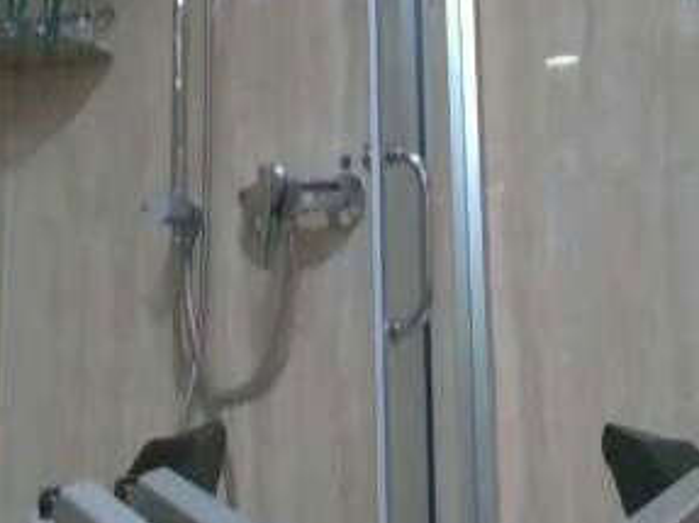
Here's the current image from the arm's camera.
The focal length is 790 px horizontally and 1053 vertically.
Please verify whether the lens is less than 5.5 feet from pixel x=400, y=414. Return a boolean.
true
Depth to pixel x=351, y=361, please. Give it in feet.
4.3 feet
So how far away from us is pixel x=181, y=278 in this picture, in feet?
4.5 feet
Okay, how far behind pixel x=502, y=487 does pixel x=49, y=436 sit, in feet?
0.6 feet
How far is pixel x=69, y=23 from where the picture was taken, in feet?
4.6 feet
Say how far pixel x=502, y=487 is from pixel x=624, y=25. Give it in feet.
1.9 feet
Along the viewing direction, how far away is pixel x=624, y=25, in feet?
4.0 feet
